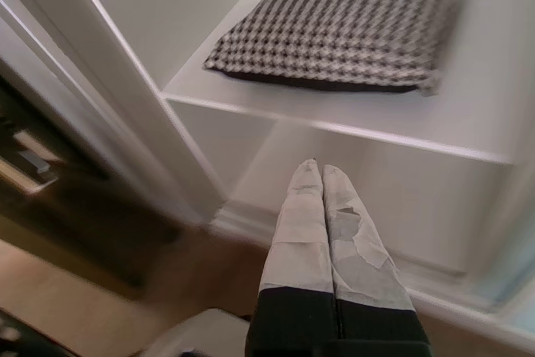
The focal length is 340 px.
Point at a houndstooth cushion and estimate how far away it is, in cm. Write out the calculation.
Location: (322, 44)
Opposite edges: (215, 46), (442, 46)
Size in pixels = 442 - 215 = 227 px
True size ≈ 39.6 cm
Depth = focal length · true size / size in pixels = 340 · 39.6 / 227 = 59.3 cm
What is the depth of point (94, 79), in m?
0.647
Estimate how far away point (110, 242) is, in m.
1.251
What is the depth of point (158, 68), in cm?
74.2
